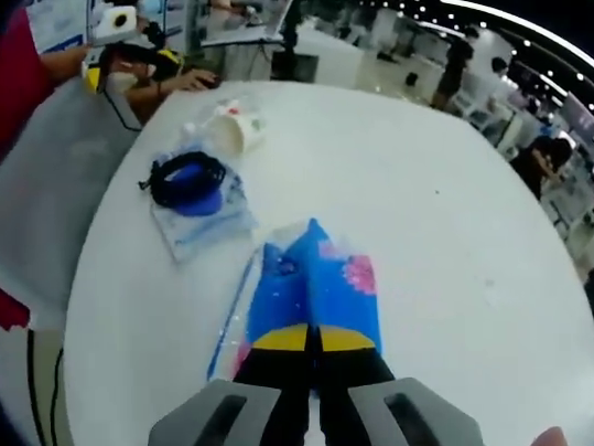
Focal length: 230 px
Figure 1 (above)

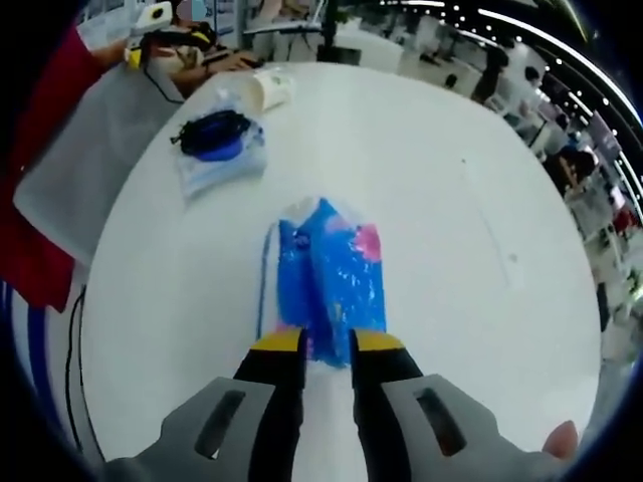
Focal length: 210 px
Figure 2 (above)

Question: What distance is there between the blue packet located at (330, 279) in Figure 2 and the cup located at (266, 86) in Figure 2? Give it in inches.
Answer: Approximately 12.4 in.

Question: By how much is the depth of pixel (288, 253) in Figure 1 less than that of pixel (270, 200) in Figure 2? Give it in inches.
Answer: 1.8 in.

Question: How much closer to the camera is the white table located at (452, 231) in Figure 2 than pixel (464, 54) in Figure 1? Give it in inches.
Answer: 67.7 in.

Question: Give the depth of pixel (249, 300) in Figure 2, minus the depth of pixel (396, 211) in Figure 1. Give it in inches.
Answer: -6.6 in.

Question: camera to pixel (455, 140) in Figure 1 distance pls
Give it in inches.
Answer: Approximately 23.5 in.

